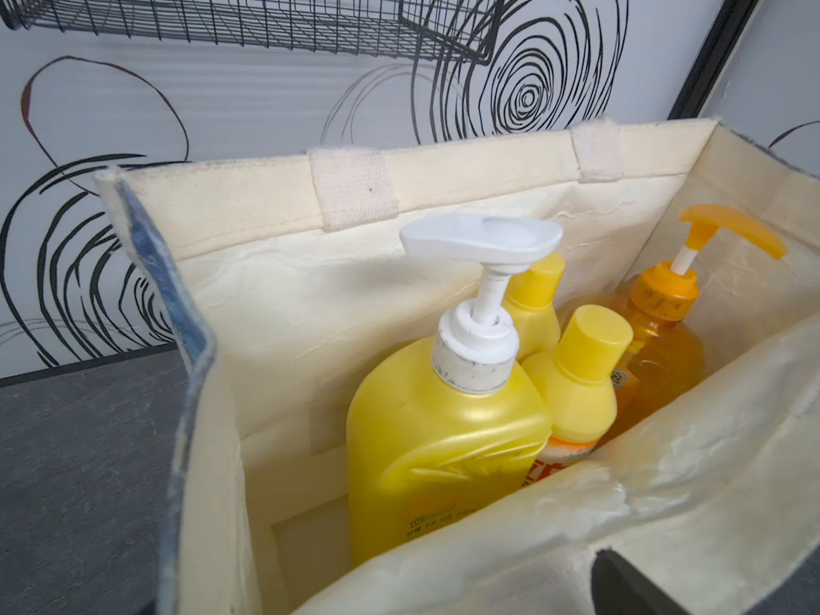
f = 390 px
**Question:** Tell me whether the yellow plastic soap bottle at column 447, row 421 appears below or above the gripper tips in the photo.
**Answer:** above

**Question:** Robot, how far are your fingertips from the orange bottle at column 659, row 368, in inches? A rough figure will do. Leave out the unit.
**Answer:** 9

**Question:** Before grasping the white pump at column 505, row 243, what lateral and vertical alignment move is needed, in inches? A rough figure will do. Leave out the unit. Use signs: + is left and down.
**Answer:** -1, -2

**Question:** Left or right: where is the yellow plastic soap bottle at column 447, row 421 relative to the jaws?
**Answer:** right

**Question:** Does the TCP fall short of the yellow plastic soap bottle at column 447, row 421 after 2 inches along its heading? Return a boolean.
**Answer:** true

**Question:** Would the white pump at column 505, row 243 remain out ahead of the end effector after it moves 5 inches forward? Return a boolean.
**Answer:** false

